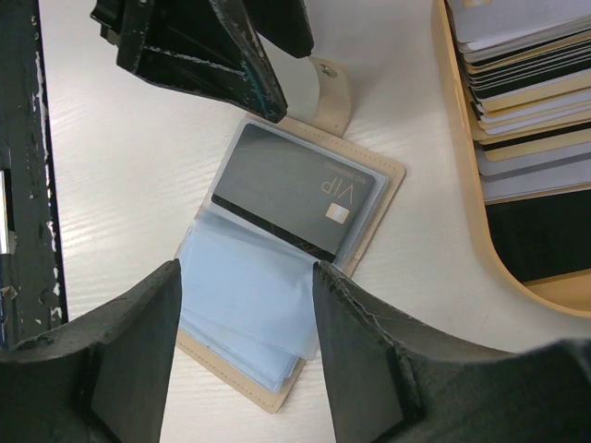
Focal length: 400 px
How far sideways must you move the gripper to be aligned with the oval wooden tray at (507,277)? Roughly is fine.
Around 4in right.
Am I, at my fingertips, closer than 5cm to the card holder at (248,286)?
no
